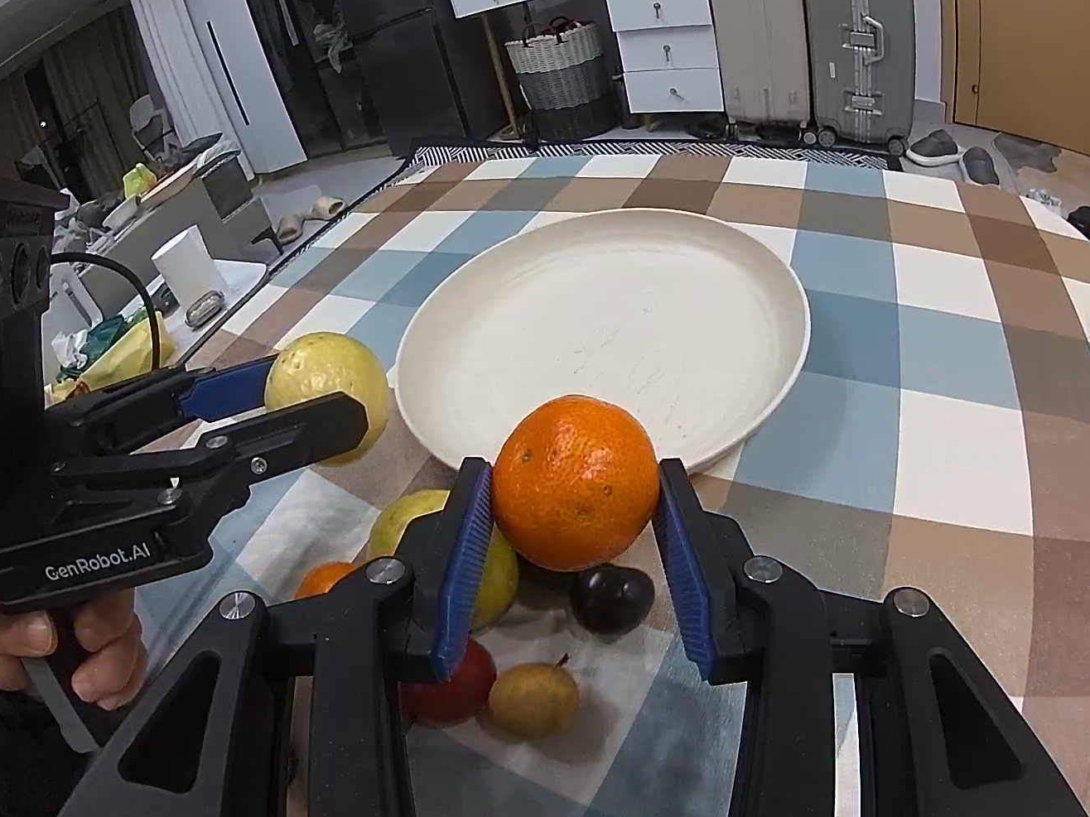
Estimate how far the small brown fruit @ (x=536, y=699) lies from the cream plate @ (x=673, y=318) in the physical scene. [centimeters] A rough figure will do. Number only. 19
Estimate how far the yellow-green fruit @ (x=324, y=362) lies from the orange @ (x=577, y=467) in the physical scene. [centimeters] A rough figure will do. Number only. 10
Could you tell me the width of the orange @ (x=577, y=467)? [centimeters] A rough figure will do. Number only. 4
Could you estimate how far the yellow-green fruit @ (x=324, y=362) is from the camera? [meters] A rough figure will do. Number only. 0.15
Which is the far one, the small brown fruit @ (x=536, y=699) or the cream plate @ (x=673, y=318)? cream plate
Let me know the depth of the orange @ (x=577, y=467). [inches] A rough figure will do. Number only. 4
